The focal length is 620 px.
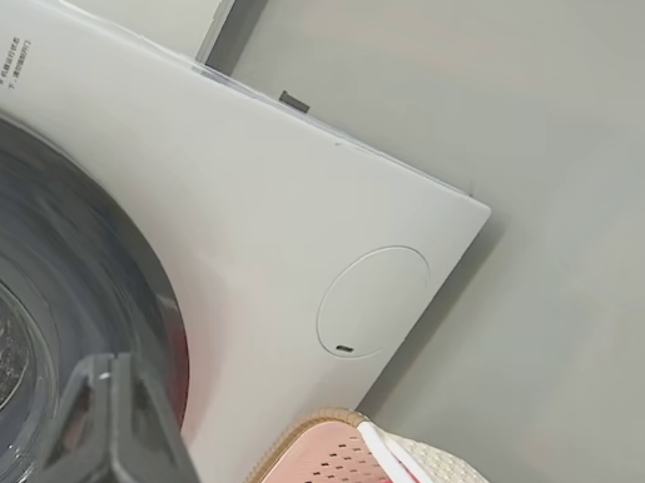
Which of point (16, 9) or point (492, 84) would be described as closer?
point (16, 9)

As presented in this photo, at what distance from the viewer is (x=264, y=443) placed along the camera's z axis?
564mm

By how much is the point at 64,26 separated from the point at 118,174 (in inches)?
3.71

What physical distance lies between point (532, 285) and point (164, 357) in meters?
0.317

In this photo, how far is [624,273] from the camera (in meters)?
0.530

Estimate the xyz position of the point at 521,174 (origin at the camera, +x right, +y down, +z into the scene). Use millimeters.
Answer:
(168, -54, 632)

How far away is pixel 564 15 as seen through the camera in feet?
2.170

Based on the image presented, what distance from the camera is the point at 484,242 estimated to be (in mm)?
632

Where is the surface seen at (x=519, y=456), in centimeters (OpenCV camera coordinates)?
(15.4, 17.2, 52.8)

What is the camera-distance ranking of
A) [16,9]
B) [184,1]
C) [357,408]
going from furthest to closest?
1. [184,1]
2. [357,408]
3. [16,9]

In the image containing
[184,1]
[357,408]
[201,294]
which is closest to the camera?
[201,294]

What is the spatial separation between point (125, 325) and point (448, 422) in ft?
1.033

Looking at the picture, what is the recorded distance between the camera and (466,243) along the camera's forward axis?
59.5 cm

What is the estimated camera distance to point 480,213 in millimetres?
593

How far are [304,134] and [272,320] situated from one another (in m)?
0.149

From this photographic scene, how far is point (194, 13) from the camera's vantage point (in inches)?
42.13

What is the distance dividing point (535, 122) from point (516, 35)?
0.105m

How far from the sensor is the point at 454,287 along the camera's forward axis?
2.092 ft

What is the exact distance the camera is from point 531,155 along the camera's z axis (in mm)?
632

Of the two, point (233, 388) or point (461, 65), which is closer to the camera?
point (233, 388)

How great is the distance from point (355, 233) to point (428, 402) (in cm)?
19.0

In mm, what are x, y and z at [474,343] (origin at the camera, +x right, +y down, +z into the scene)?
(131, 93, 599)
